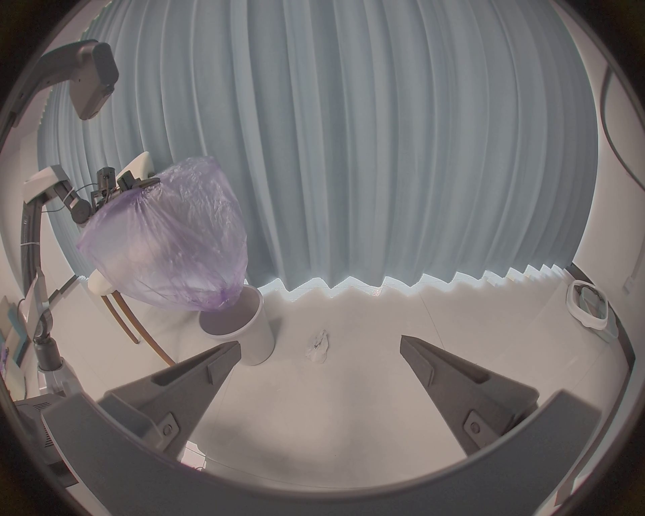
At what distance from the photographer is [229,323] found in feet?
2.045

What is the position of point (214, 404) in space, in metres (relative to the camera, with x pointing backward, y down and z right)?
(-0.432, 0.506, -0.372)

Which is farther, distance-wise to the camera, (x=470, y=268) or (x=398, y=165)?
(x=470, y=268)

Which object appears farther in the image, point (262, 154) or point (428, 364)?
point (262, 154)

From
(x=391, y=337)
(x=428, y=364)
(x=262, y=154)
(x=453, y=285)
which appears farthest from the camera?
(x=453, y=285)

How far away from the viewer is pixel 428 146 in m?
0.496

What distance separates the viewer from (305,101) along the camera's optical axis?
1.485ft

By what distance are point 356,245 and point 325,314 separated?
0.340 meters

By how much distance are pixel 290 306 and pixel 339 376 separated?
40.1 cm

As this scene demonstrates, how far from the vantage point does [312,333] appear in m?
0.677

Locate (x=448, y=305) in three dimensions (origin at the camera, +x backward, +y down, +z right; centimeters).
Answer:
(-68.4, 21.3, 58.7)

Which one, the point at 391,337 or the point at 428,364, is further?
the point at 391,337

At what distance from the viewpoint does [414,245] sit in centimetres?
71.7

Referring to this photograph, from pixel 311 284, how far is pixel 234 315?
426 millimetres

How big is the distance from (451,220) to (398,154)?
39.0 cm

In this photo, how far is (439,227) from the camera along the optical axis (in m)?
0.686

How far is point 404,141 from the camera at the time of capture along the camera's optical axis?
1.647ft

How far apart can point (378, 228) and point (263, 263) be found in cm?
58.4

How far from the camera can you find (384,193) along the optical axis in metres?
0.578

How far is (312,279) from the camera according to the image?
0.959 metres

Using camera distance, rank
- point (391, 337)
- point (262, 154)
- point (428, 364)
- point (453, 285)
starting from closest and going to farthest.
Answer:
1. point (428, 364)
2. point (262, 154)
3. point (391, 337)
4. point (453, 285)

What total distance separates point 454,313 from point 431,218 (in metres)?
0.428

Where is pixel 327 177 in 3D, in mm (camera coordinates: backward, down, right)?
(-576, -284, 19)
